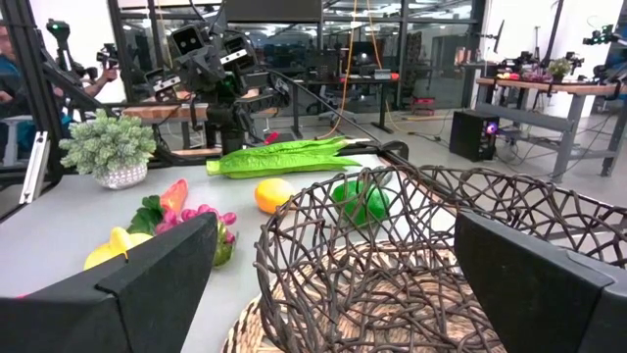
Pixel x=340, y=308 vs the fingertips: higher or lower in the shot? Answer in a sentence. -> In the shot, pixel x=340, y=308 appears lower than the fingertips.
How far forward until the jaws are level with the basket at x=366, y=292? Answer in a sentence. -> The remaining forward travel before the fingers are even with the basket at x=366, y=292 is 175 millimetres.
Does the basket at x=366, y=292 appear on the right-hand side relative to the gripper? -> yes
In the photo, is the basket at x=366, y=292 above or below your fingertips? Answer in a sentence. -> In the photo, the basket at x=366, y=292 is below the fingertips.
